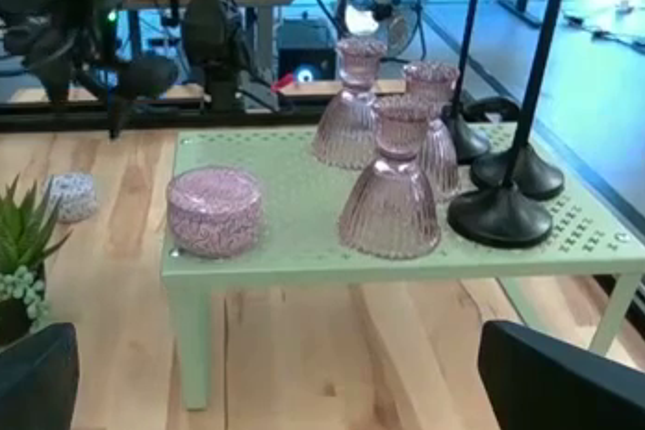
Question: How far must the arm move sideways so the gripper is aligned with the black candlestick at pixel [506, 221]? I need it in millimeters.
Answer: 168 millimetres right.

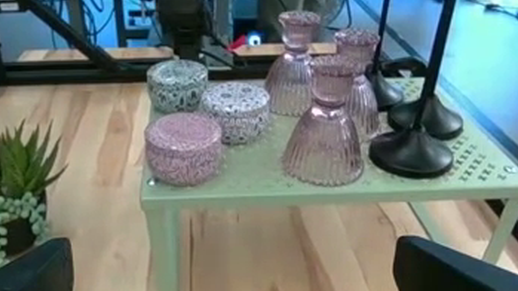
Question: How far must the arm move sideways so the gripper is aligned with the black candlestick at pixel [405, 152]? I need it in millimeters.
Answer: 161 millimetres right.

